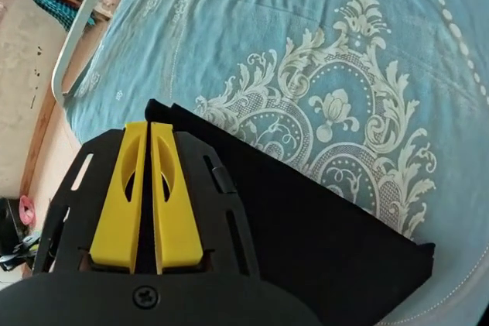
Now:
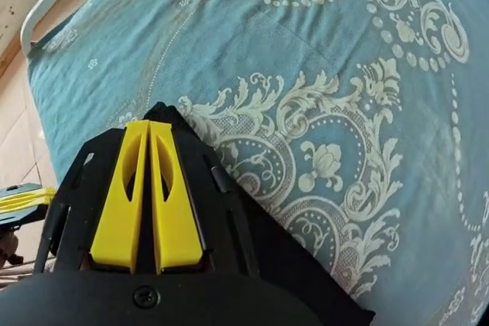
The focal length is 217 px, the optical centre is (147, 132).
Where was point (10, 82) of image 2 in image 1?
[54, 134]
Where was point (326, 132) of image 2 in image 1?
[327, 81]
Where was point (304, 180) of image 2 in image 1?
[321, 131]
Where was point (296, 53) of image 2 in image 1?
[279, 23]
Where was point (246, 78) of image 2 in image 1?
[244, 62]
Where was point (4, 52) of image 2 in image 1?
[41, 110]
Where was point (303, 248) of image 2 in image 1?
[341, 197]
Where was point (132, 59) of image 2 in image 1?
[149, 80]
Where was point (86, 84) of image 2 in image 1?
[118, 114]
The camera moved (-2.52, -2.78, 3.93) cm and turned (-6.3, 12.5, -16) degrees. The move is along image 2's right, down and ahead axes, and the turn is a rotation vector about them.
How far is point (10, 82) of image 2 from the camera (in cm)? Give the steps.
Match in image 1: (54, 134)
Lens distortion: too large to triangulate
Estimated depth ~ 221.0 cm
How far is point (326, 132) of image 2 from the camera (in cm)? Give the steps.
Match in image 1: (327, 81)
Lens distortion: too large to triangulate
Estimated depth ~ 18.6 cm
